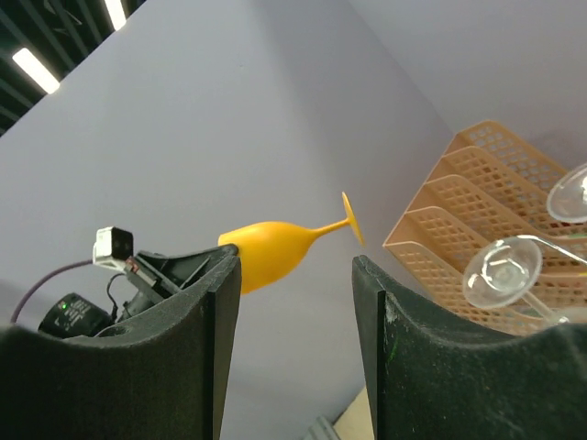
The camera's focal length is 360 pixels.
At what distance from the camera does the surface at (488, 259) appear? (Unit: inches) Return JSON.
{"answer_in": 12.4}
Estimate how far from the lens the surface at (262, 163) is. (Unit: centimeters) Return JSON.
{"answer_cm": 79.2}
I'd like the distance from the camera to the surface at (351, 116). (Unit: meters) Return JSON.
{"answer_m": 0.840}
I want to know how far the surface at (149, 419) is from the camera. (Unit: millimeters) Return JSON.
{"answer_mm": 65}
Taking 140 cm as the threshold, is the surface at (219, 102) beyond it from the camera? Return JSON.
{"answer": false}
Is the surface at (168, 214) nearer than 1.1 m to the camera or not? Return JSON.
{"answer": true}
